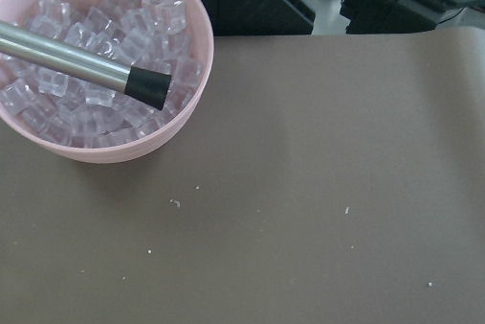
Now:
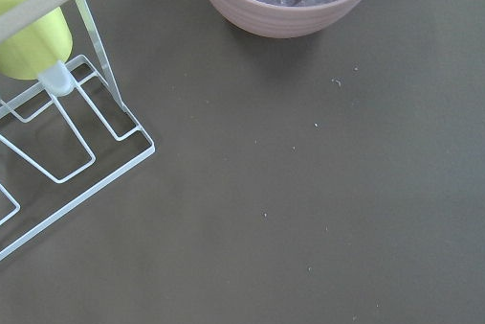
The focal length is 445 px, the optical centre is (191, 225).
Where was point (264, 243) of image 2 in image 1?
out of view
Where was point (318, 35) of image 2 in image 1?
[158, 152]
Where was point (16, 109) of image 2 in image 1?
out of view
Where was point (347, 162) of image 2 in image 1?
[179, 294]
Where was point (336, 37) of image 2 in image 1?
[179, 152]
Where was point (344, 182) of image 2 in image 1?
[174, 318]
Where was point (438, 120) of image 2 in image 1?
[281, 245]
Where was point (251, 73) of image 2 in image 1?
[84, 193]
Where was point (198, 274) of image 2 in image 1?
out of view
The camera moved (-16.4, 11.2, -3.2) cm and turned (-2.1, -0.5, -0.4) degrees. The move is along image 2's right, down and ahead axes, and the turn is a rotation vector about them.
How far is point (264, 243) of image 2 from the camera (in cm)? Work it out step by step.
Same point in image 1: out of view, so can't triangulate
Depth by eye ≈ 42.9 cm
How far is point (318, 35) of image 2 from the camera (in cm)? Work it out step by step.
Same point in image 1: (158, 152)
Lens distortion: small
Without the rotation = (158, 152) rotated by (2.1, 0.5, 0.4) degrees = (162, 135)
Parallax in x = 162 − 318 = -156 px
Pixels from centre = 162 − 191 = -29 px
Depth = (focal length × move right − pixels from centre × move ahead) ÷ parallax = (445 × (-16.4) − (-29) × (-3.2)) ÷ (-156) = (-7298 − 92.8) ÷ (-156) = -7390.8 ÷ (-156) = 47.4 cm
